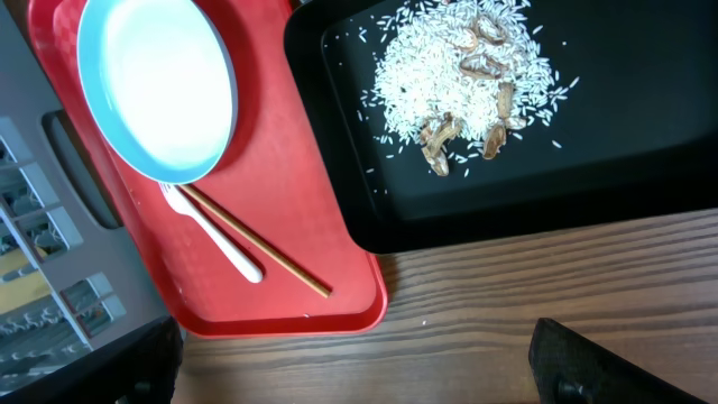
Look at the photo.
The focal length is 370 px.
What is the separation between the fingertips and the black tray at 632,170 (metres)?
roughly 0.238 m
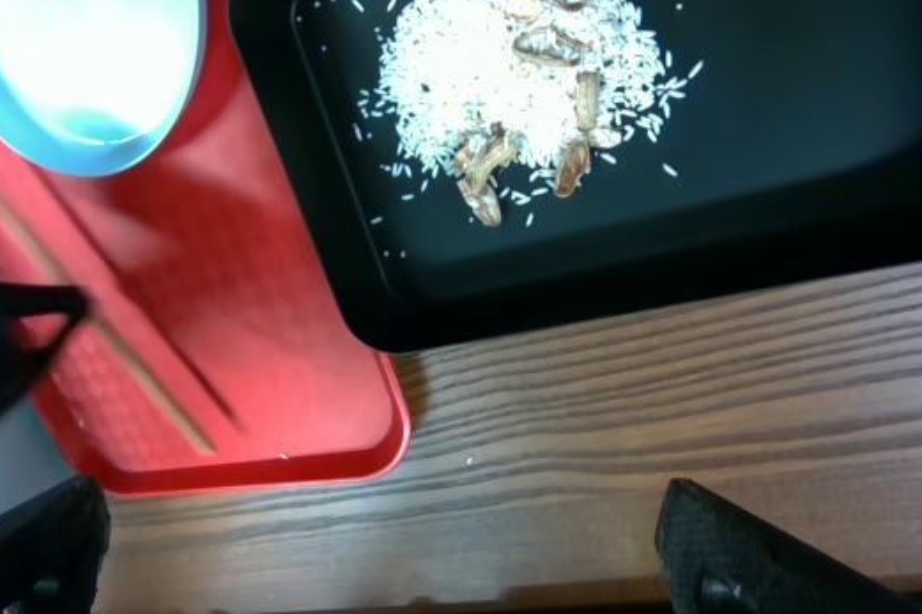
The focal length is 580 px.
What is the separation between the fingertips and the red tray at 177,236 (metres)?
roughly 0.288 m
